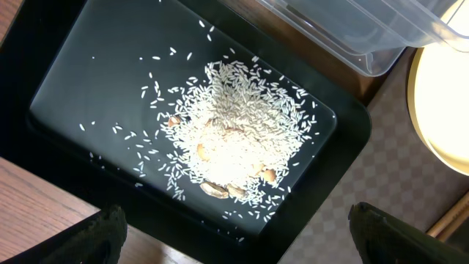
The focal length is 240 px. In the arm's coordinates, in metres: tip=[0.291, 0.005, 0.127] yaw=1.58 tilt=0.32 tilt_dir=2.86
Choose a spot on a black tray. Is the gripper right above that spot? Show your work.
Black tray: pixel (46, 145)
Spot straight below the gripper: (222, 147)
Error right in the image: about -0.158 m
Error up in the image: about 0.001 m
Image right, in the arm's axes = (cos(yaw), sin(yaw)) = (cos(1.58), sin(1.58)) = (-0.009, 1.000)
Image up, in the arm's axes = (-sin(yaw), cos(yaw)) = (-1.000, -0.009)
Move = error right * image right + error up * image up = -0.158 * (-0.009, 1.000) + 0.001 * (-1.000, -0.009) = (0.000, -0.158) m
New position = tip + move = (0.291, 0.005) + (0.000, -0.158) = (0.291, -0.153) m
Length of the move = sqrt(0.000^2 + (-0.158)^2) = 0.158 m
Lined up (within 0.02 m)? 0.158 >= 0.02, so no
